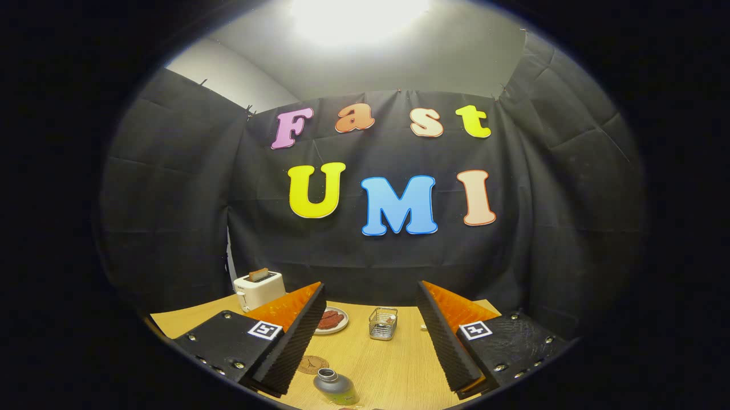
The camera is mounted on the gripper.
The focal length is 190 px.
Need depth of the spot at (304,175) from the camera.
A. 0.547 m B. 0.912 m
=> B.
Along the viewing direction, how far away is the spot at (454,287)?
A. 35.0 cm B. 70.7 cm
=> B.
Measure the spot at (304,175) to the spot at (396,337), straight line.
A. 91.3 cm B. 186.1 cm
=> A.
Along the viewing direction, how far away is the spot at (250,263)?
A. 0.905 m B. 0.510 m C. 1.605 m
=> A.
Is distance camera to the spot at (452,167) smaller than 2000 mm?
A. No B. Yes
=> B.
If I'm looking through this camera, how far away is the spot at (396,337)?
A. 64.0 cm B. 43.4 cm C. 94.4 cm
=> B.
